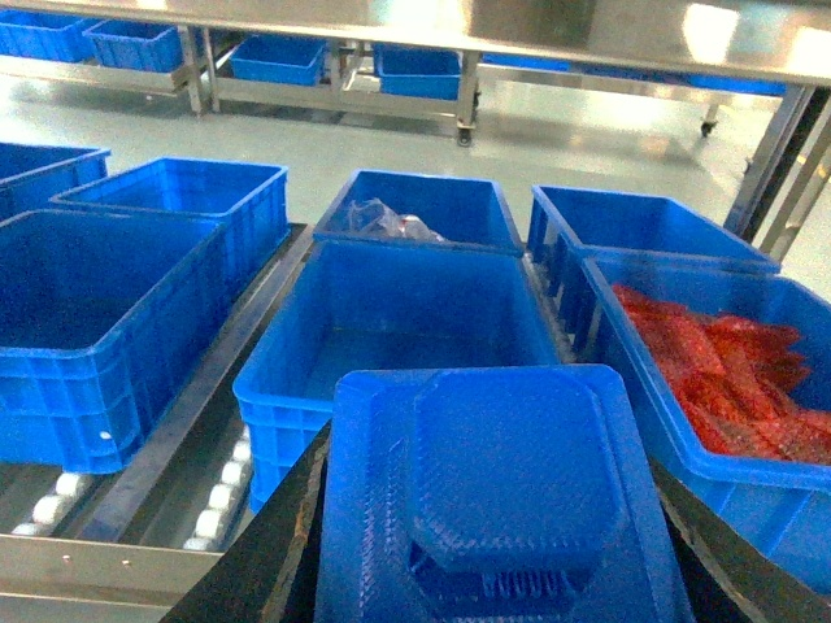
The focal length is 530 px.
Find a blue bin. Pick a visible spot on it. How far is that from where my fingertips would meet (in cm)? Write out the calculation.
Where the fingertips would meet: pixel (473, 443), depth ≈ 10.0 cm
Blue bin: pixel (471, 204), depth ≈ 123.9 cm
Ahead = object depth - fingertip depth = 123.9 - 10.0 = 113.9 cm
Right of the fingertips ≈ 9.6 cm
Down from the fingertips ≈ -30.8 cm
Total distance = √(ahead² + right² + down²) = √(113.9² + 9.6² + (-30.8)²) = 118.4 cm
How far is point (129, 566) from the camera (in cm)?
50.6
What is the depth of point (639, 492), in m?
0.071
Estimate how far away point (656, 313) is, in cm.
81.3
